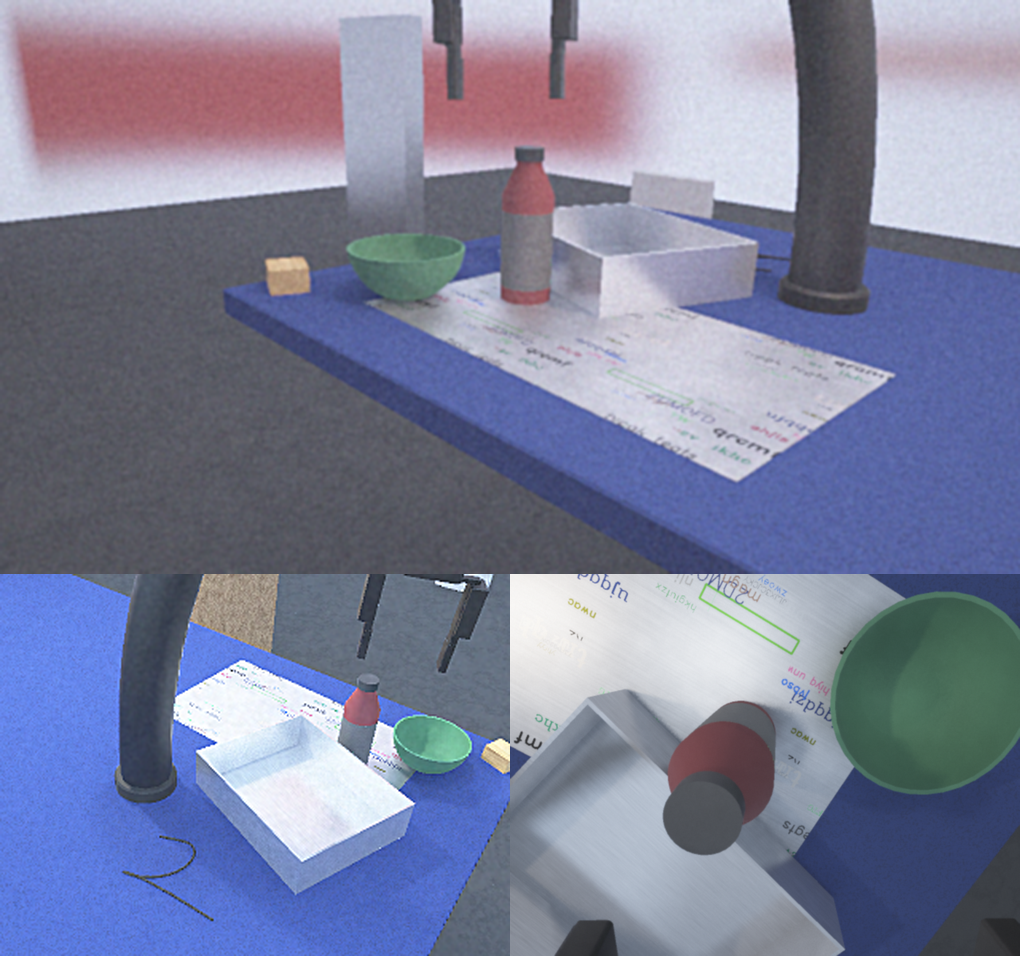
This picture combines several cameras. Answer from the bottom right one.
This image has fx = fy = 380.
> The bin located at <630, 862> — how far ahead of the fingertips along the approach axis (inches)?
7.8 inches
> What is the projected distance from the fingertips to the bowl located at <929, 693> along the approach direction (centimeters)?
19.4 centimeters
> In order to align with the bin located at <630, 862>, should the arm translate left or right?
left
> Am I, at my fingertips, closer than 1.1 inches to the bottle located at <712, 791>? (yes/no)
no
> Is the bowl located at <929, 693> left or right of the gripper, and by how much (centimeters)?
11.2 centimeters to the right
